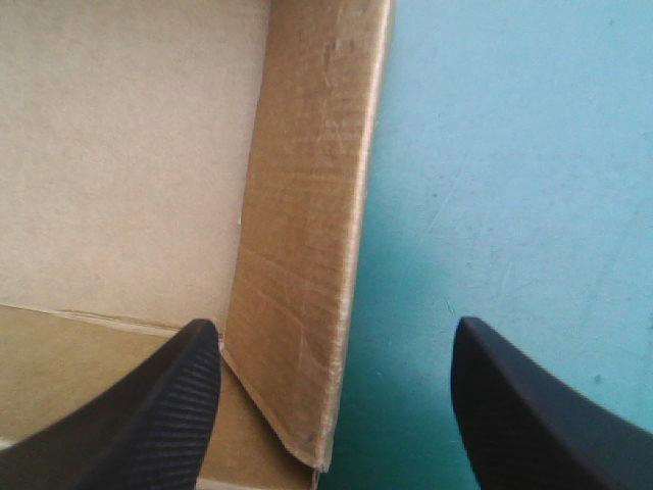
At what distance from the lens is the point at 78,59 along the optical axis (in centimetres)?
25.1

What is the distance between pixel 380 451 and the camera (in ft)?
0.811

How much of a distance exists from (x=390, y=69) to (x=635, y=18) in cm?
11.6

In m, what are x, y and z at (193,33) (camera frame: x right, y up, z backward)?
(-0.065, 0.092, -0.248)

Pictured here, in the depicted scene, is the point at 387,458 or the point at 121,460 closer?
the point at 121,460

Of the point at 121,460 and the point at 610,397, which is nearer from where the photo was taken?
the point at 121,460

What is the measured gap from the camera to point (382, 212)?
0.246m

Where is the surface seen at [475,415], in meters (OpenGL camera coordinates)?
(0.031, -0.040, -0.104)

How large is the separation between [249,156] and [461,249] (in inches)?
4.42

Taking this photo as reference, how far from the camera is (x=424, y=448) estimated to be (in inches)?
9.67

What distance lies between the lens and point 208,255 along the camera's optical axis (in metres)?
0.250

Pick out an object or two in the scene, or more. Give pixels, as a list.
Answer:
- box [306, 205]

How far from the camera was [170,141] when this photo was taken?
0.818 ft

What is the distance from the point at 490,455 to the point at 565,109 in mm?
191

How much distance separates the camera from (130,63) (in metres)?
0.250

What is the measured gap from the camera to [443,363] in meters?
0.245

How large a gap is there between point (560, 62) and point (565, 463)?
0.218 metres
